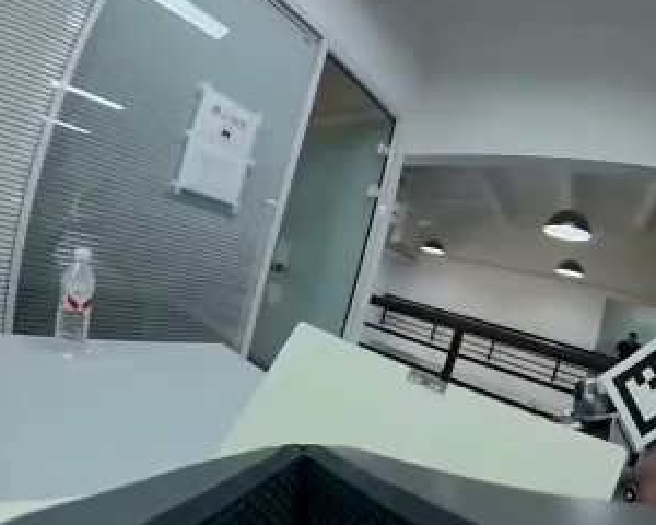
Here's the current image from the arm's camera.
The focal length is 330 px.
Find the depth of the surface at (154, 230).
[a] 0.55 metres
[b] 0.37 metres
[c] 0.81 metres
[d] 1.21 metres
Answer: d
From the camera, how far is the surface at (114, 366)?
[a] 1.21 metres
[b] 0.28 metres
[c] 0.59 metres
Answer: c
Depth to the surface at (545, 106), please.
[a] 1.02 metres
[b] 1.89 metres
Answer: b
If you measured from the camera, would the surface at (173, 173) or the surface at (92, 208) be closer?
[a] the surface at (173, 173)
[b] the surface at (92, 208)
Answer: b
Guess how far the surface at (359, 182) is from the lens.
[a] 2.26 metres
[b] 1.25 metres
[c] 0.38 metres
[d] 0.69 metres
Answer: a
